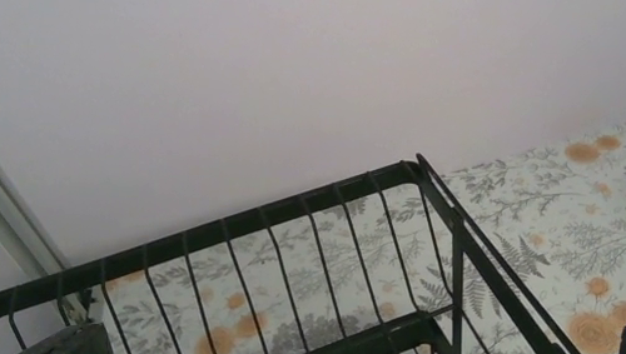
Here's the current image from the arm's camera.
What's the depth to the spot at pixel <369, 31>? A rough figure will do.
55 cm
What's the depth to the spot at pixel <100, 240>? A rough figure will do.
65 cm
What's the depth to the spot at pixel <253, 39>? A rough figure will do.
53 cm
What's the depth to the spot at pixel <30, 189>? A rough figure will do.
59 cm
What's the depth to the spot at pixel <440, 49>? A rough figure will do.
57 cm
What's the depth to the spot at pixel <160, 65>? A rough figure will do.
53 cm
